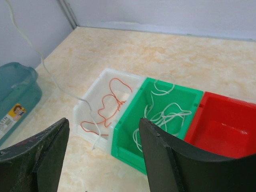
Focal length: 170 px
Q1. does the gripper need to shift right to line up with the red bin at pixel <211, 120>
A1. Yes.

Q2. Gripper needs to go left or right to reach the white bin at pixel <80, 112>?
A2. Going by the photo, left.

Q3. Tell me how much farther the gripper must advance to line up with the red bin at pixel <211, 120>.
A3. 11cm or so.

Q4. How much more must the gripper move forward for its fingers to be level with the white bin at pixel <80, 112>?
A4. 16cm forward.

